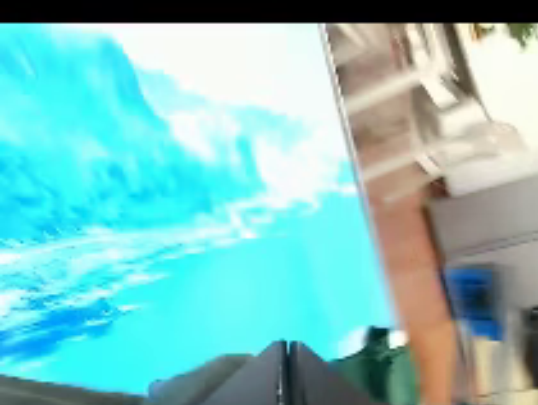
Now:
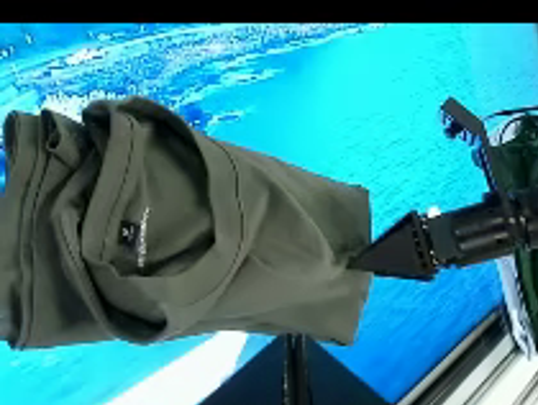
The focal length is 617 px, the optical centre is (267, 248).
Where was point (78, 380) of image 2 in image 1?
out of view
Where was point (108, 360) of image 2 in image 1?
out of view
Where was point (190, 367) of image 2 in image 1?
out of view
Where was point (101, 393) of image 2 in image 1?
out of view
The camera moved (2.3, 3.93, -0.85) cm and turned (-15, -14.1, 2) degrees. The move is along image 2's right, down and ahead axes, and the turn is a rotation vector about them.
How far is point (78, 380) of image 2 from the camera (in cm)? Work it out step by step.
Match in image 1: out of view, so can't triangulate
Estimated depth: about 40.9 cm
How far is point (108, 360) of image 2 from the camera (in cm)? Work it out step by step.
Match in image 1: out of view, so can't triangulate
Estimated depth: about 42.6 cm
